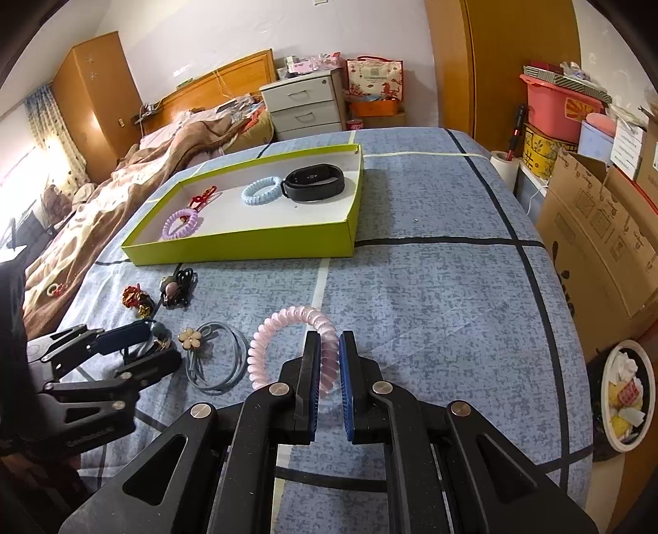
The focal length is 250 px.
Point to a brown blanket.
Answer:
[123,197]

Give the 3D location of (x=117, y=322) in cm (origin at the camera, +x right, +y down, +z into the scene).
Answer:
(-22.3, 4.9, 19.7)

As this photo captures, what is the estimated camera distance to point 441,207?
0.20 metres

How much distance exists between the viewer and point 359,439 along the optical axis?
0.204ft

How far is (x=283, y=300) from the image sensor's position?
173 mm

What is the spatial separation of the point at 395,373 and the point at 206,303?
15.0cm

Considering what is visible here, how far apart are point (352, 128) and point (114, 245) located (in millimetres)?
1395

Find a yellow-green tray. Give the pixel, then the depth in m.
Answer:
[247, 247], 0.192 m

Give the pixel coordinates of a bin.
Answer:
(625, 394)

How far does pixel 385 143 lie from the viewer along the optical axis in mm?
313

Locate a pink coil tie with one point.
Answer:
[282, 321]

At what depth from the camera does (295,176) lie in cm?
26.0

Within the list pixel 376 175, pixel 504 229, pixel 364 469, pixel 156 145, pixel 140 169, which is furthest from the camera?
pixel 156 145

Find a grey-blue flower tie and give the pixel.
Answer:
(214, 357)

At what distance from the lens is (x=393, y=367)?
0.13 m

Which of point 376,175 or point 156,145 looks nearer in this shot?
point 376,175

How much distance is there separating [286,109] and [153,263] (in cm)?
126.6

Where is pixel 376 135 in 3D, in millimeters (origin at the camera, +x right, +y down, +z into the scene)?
(76, -217, 341)

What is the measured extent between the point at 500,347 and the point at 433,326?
4.4 centimetres

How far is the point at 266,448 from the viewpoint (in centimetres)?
5.0

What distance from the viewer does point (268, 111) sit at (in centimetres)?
115.7

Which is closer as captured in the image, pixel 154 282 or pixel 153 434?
pixel 153 434
